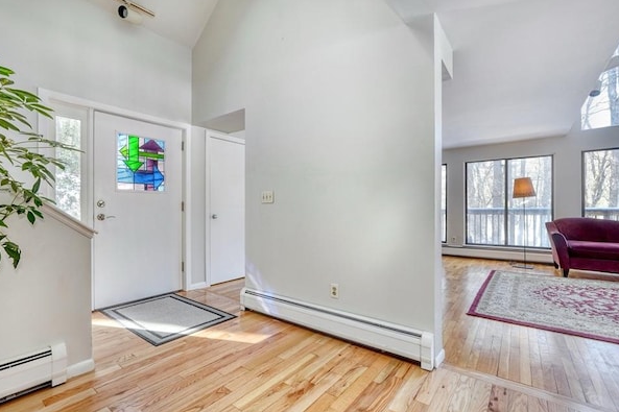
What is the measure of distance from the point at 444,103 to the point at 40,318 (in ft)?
13.0

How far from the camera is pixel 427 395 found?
158 centimetres

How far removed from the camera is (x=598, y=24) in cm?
201

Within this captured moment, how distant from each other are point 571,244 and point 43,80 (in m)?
6.27

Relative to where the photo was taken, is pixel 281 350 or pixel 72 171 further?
pixel 72 171

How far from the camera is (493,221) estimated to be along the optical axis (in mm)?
5583

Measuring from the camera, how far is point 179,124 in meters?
3.44

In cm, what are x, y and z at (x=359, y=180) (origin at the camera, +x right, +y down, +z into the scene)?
(37, -19, 218)

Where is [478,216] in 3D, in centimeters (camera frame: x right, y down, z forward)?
(329, 20, 573)

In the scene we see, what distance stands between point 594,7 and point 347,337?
2720mm

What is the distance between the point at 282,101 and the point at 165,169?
5.39 ft

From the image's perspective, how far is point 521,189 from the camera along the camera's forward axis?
15.5ft

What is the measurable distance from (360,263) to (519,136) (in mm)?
4366

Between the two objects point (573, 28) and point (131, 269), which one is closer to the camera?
point (573, 28)

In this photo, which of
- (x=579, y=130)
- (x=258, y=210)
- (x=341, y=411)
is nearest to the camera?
(x=341, y=411)

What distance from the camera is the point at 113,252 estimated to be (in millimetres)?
2952

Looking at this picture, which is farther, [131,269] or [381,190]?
[131,269]

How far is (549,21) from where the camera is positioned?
1.97 m

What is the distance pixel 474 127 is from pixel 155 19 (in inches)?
168

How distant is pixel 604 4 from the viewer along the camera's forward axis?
182cm

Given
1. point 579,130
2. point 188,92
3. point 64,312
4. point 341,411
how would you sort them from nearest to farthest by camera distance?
point 341,411 < point 64,312 < point 188,92 < point 579,130

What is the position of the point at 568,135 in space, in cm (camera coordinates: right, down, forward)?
(427, -117, 483)

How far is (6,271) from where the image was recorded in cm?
158
